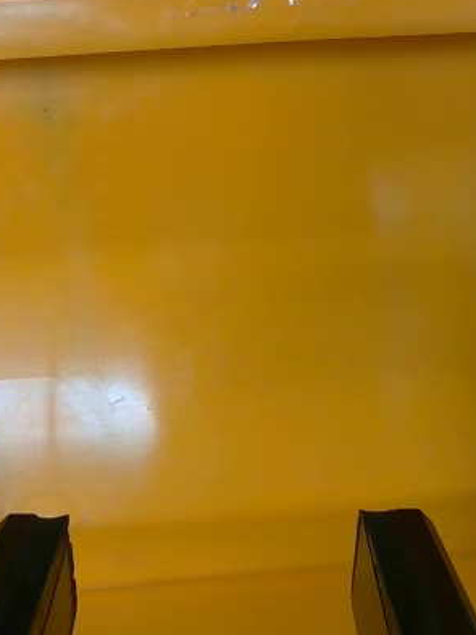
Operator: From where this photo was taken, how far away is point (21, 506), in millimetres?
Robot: 308 millimetres
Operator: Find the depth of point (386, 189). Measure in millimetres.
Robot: 241 millimetres
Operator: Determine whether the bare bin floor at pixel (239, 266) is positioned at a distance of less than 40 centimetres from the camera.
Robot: yes
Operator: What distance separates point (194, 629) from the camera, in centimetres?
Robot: 32.3 centimetres
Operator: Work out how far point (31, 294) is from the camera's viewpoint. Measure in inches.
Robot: 9.9 inches
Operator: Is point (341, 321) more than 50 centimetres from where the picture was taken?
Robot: no
